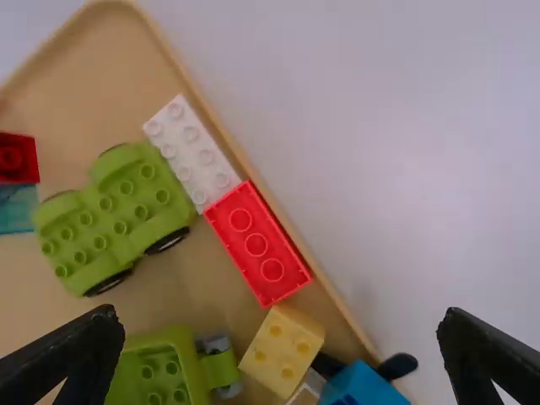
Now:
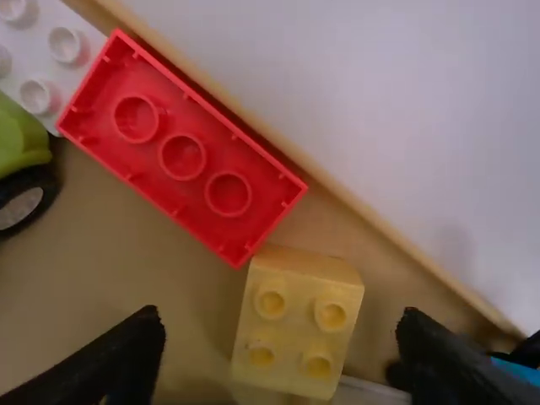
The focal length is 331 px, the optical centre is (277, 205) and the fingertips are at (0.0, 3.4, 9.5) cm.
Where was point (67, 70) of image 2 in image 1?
[218, 189]
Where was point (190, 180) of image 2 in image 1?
[256, 257]
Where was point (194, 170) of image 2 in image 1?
[259, 253]
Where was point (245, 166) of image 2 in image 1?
[284, 260]
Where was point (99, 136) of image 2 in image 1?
[220, 222]
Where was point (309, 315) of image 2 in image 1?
[291, 343]
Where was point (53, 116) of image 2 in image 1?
[203, 206]
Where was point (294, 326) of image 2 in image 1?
[282, 346]
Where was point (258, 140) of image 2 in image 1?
[295, 249]
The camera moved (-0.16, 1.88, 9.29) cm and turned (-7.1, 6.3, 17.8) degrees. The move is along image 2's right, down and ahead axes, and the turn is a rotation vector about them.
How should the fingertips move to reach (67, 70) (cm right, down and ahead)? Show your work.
In image 1: (218, 189)
Lens distortion: small
With the camera's turn undone = (218, 189) rotated by (7.1, -6.3, -17.8) degrees = (171, 172)
Parallax in x = 171 - 67 = 104 px
Pixels from centre = 171 - 277 = -106 px
Depth = (focal length · move right - pixels from centre · move ahead) / parallax = (331 · (-0.16) - (-106) · 9.29) / 104 = (-52.96 - (-984.74)) / 104 = 931.78 / 104 = 9.0 cm
Right of the camera = (x - centre x) · depth / focal length = (67 - 277) · 9.0 / 331 = -5.7 cm
Down from the camera = (y - centre y) · depth / focal length = (70 - 205) · 9.0 / 331 = -3.7 cm
Offset = (right, down, depth) - fingertips = (-5.7, -3.7, 9.0) - (0.0, 3.4, 9.5) = (-5.7, -7.1, -0.5) cm
Would the fingertips close on that exact spot? no
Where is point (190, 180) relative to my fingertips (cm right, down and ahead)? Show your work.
In image 1: (256, 257)
Lens distortion: small
With the camera's turn undone = (256, 257) rotated by (7.1, -6.3, -17.8) degrees = (231, 226)
Parallax in y = 226 - 180 = 46 px
Pixels from centre = 226 - 205 = 21 px
Depth = (focal length · move down - pixels from centre · move ahead) / parallax = (331 · 1.88 - 21 · 9.29) / 46 = (622.28 - 195.09) / 46 = 427.19 / 46 = 9.3 cm
Right of the camera = (x - centre x) · depth / focal length = (190 - 277) · 9.3 / 331 = -2.4 cm
Down from the camera = (y - centre y) · depth / focal length = (180 - 205) · 9.3 / 331 = -0.7 cm
Offset = (right, down, depth) - fingertips = (-2.4, -0.7, 9.3) - (0.0, 3.4, 9.5) = (-2.4, -4.1, -0.2) cm
Would the fingertips close on that exact spot? no
